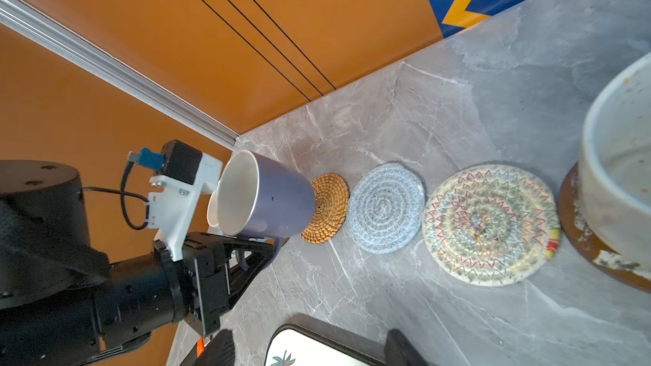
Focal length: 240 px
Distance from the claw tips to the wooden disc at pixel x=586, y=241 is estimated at 21.0 centimetres.
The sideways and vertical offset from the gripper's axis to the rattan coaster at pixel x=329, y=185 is 3.0 centimetres to the right and 6.2 centimetres down.
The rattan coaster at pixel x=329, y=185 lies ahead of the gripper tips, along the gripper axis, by 28.9 centimetres.
